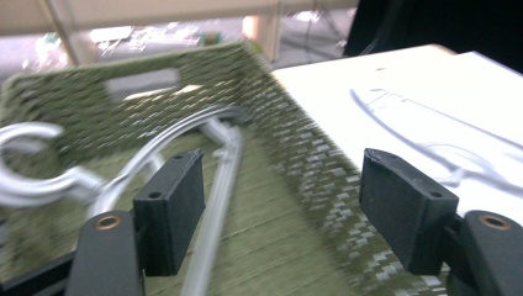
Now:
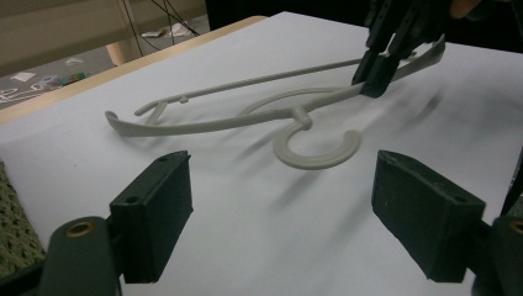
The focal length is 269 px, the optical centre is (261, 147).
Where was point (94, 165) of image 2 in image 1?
hidden
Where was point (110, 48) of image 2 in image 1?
[248, 19]
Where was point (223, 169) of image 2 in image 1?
hidden
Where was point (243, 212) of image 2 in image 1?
hidden
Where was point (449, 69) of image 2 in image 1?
out of view
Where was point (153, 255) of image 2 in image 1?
on the gripper
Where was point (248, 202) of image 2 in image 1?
hidden
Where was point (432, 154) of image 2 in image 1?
out of view
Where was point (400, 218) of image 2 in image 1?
on the gripper
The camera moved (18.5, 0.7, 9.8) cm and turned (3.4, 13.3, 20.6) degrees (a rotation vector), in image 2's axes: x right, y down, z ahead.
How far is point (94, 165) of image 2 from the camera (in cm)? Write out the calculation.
In image 1: hidden, so can't triangulate
Estimated depth ≈ 28.1 cm
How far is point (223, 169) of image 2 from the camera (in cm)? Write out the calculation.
In image 1: hidden, so can't triangulate
Estimated depth ≈ 27.1 cm
